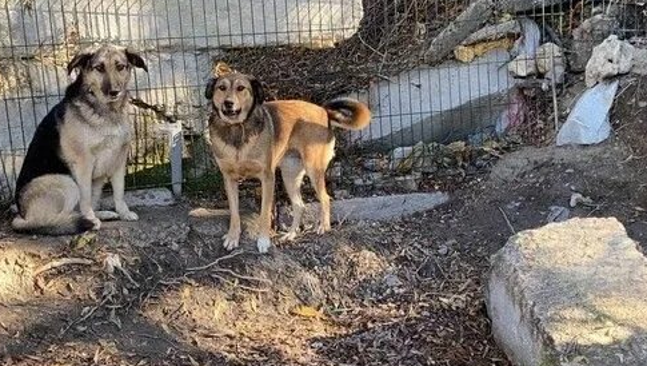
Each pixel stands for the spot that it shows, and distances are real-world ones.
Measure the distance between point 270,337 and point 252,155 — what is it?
51.3 inches

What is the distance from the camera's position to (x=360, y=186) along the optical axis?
7.30 meters

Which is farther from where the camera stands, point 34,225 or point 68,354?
point 34,225

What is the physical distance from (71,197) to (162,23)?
1780mm

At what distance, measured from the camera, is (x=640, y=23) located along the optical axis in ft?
24.2

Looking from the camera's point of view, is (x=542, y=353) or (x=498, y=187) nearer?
(x=542, y=353)

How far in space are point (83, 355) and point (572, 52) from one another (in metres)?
4.45

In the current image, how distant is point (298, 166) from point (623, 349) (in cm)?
287

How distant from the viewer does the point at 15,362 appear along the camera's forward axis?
471cm

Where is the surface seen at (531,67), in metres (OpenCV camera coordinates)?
(1.57, -0.87, 7.61)

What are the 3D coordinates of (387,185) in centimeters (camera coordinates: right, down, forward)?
(46, 1, 728)

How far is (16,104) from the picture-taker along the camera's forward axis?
7.08m

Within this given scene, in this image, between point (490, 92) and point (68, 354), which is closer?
point (68, 354)

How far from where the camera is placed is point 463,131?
25.3ft

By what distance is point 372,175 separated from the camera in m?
7.44

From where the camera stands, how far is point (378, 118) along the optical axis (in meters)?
7.74

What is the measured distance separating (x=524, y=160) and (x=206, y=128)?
2320 millimetres

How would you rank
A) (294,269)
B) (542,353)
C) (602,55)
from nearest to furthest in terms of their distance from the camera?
(542,353), (294,269), (602,55)

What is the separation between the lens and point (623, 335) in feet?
14.4

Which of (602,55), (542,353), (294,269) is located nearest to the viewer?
(542,353)

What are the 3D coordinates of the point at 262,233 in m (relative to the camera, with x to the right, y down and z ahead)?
(-0.37, 0.31, 6.15)

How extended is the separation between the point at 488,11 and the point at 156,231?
10.9ft

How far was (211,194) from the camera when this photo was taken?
281 inches
